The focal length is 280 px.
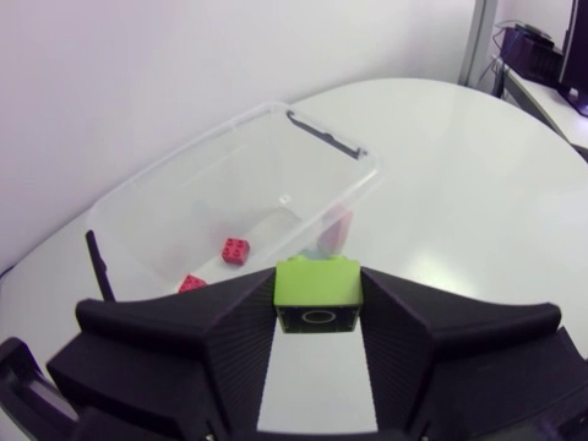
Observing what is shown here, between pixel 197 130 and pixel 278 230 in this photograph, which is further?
pixel 197 130

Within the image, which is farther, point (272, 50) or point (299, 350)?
point (272, 50)

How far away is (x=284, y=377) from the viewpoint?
0.982 feet

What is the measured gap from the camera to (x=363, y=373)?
0.293 m

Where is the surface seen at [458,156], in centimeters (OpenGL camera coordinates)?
(35.0, 13.4, -50.6)

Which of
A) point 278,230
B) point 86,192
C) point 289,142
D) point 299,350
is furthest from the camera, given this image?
point 86,192

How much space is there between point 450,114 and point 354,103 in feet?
0.858

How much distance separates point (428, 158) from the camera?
1.669 feet

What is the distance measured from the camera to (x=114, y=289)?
194 mm

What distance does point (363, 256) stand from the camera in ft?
1.284

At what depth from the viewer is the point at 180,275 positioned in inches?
14.95

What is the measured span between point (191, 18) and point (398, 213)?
526 millimetres

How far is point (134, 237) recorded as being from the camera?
0.297 m

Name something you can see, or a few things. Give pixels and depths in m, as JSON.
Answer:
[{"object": "green brick", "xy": [319, 281], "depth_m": 0.098}]

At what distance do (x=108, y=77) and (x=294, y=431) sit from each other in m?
0.622

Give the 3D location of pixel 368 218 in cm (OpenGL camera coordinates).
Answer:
(11.8, 0.2, -43.2)

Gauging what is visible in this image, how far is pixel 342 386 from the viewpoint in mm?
286

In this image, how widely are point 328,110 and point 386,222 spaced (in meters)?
0.350
